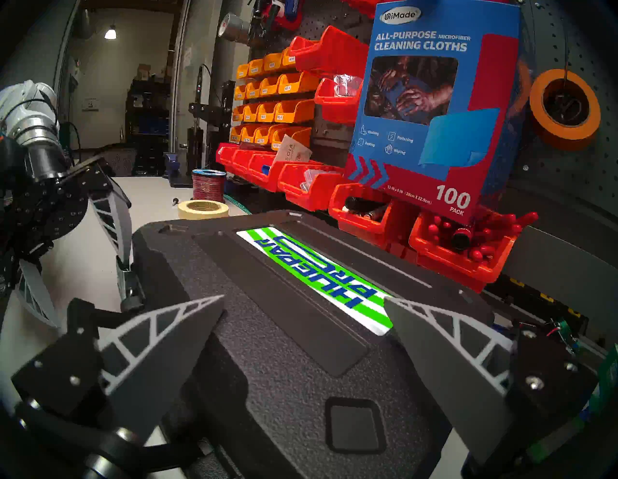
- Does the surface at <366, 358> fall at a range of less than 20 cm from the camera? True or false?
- True
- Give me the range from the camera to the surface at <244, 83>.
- 81.5 cm
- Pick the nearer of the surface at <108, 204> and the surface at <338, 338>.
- The surface at <338, 338>
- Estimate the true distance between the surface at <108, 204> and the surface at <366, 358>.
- 21.8 cm
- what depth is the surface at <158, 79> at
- 338.9 cm
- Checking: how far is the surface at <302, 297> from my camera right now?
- 13.3 cm
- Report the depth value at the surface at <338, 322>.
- 11.8 cm
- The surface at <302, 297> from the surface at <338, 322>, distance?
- 2.6 cm
